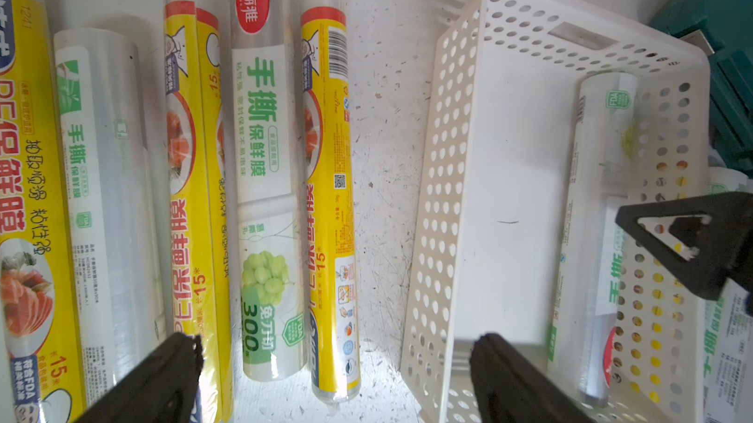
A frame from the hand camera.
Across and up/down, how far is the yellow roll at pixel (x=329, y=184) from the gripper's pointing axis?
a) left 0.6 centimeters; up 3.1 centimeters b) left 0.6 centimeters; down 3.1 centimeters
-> b)
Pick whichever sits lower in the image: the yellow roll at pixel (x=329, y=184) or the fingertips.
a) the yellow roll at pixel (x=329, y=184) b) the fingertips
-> b)
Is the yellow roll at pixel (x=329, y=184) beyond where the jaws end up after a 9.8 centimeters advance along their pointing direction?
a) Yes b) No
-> a)
